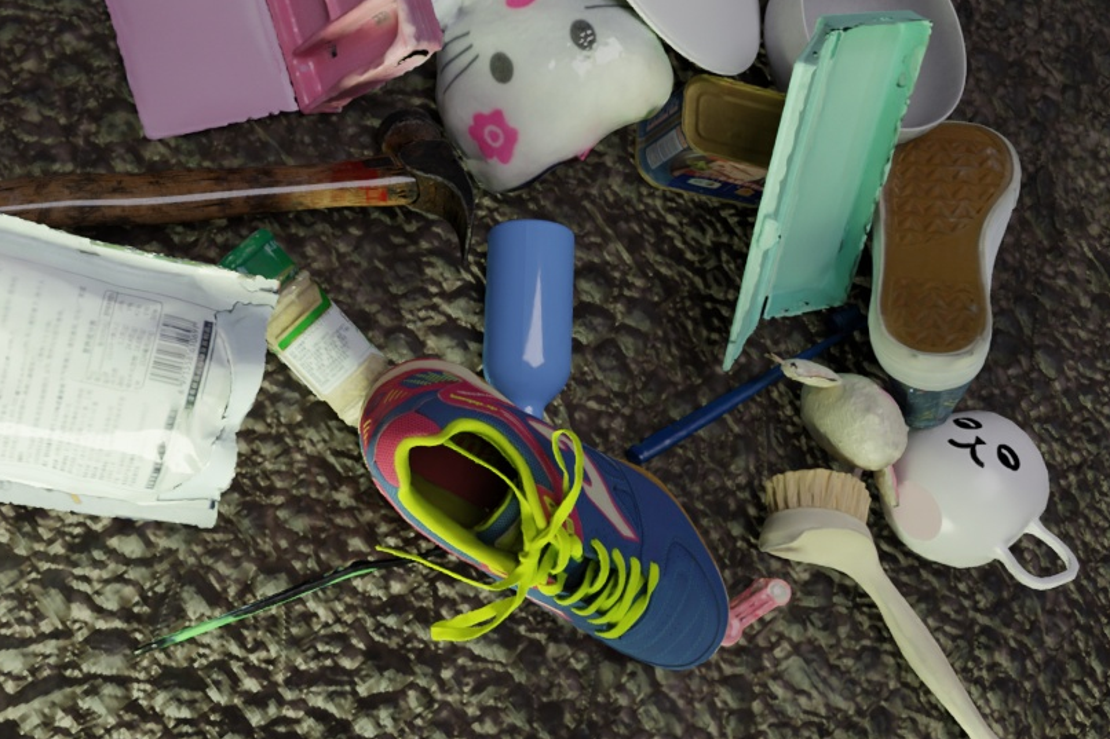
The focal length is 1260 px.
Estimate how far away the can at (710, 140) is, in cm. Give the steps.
Opposite edges: (639, 123), (770, 156)
Actual size ≈ 8.1 cm
Size in the image = √((770 - 639)² + (156 - 123)²) = 135 px
Depth = focal length × actual size / size in the image = 1260 × 8.1 / 135 = 75.6 cm
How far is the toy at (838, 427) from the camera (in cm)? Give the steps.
Opposite edges: (777, 364), (896, 480)
Actual size ≈ 9.6 cm
Size in the image = √((896 - 777)² + (480 - 364)²) = 166 px
Depth = focal length × actual size / size in the image = 1260 × 9.6 / 166 = 72.9 cm
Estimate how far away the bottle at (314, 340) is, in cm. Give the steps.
Opposite edges: (232, 250), (368, 397)
Actual size ≈ 10.2 cm
Size in the image = √((368 - 232)² + (397 - 250)²) = 200 px
Depth = focal length × actual size / size in the image = 1260 × 10.2 / 200 = 64.3 cm
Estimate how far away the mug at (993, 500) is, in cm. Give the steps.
Opposite edges: (910, 435), (1076, 576)
Actual size ≈ 12.7 cm
Size in the image = √((1076 - 910)² + (576 - 435)²) = 218 px
Depth = focal length × actual size / size in the image = 1260 × 12.7 / 218 = 73.4 cm
